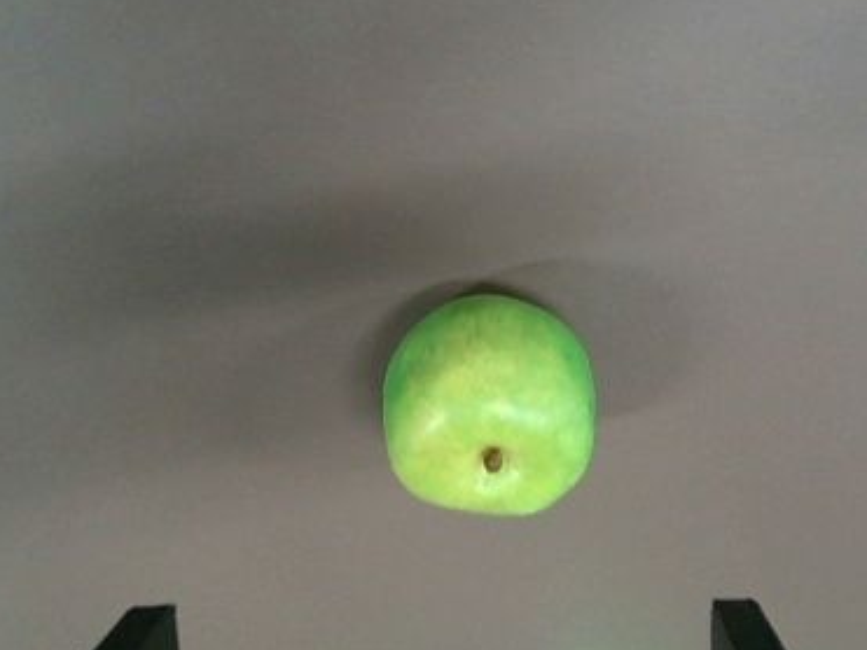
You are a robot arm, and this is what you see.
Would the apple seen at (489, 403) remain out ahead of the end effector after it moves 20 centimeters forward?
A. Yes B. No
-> B
